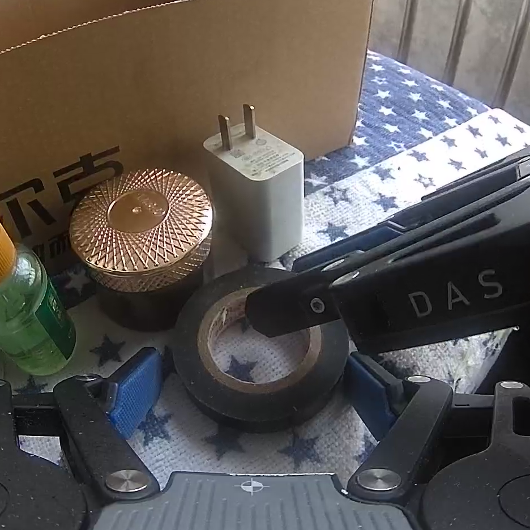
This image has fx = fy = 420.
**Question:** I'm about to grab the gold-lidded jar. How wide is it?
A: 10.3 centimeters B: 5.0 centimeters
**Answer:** B

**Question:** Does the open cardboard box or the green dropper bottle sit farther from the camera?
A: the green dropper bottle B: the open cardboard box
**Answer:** B

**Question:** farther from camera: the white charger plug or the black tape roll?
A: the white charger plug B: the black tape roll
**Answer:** A

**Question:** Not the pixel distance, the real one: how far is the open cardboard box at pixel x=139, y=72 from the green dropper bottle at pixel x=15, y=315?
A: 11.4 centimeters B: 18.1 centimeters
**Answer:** A

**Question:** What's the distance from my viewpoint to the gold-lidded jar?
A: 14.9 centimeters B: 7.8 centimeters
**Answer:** A

